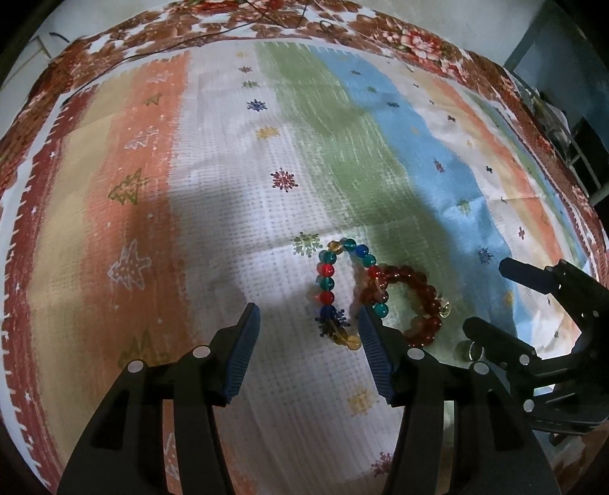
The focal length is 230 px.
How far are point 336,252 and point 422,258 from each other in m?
0.080

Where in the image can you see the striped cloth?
[228,190]

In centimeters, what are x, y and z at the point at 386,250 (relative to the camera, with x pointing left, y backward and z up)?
(-6.2, -18.0, 0.1)

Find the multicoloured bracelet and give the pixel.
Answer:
[327, 270]

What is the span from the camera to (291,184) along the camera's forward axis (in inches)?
7.29

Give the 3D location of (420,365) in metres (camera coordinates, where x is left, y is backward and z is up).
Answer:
(-0.039, -0.067, -0.040)

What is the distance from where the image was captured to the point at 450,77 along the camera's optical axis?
50.5 cm

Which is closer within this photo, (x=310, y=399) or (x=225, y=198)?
(x=310, y=399)

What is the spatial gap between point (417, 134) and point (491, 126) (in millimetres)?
407

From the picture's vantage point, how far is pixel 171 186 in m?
0.160

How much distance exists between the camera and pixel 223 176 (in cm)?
17.4

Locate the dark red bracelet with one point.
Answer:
(430,293)

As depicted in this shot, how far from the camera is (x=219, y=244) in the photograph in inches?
6.02

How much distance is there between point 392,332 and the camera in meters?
0.090

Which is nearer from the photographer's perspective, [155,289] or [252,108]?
[155,289]

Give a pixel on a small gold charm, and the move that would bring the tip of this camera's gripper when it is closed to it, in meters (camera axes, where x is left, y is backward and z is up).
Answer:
[443, 308], offset (-0.115, -0.040, -0.014)

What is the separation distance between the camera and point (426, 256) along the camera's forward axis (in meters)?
0.187

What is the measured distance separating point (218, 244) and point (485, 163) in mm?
408

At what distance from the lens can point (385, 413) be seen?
0.128m

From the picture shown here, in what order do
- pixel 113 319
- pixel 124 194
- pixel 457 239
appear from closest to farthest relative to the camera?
pixel 113 319 → pixel 124 194 → pixel 457 239

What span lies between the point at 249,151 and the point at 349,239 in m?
0.117
